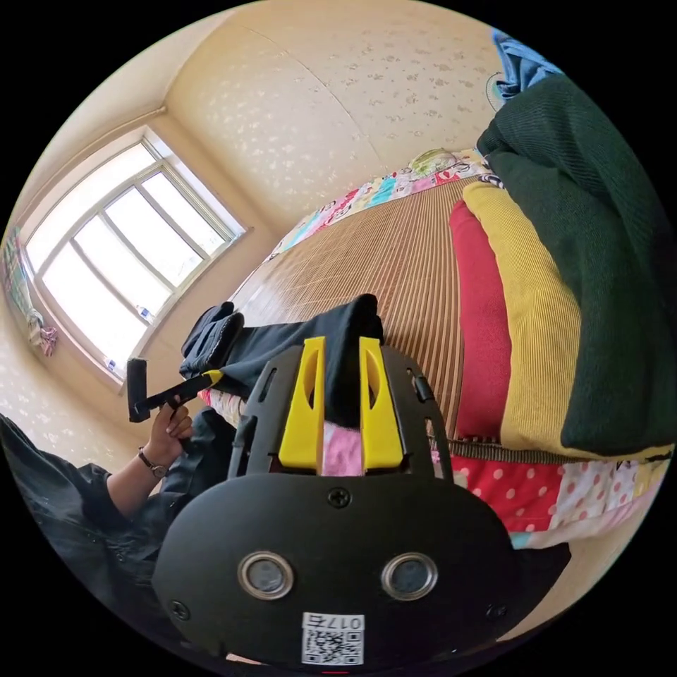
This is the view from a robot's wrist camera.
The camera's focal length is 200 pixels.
Prompt: From where this photo was taken, how far away is the spot at pixel column 265, row 205? I need it in meters. Answer in a sentence.
Response: The camera sees the spot at pixel column 265, row 205 at a depth of 1.64 metres.

Prompt: what is distance of the spot at pixel column 477, row 269 to the camera
I need it in meters. Answer in a sentence.
Response: The distance between the lens and the spot at pixel column 477, row 269 is 0.15 metres.

Prompt: How far away does the spot at pixel column 202, row 299 sit from the point where this was shot? I need it in meters. Answer in a sentence.
Response: Seen from the camera, the spot at pixel column 202, row 299 lies at a depth of 1.41 metres.

Prompt: If you measured straight from the spot at pixel column 400, row 369 to the spot at pixel column 477, row 269 with a ruler, what would you get? I need it in meters. Answer in a sentence.
Response: The Euclidean distance from the spot at pixel column 400, row 369 to the spot at pixel column 477, row 269 measures 0.15 metres.

Prompt: depth from camera for the spot at pixel column 259, row 235
I need it in meters. Answer in a sentence.
Response: From the viewpoint of this photo, the spot at pixel column 259, row 235 is 1.77 metres away.

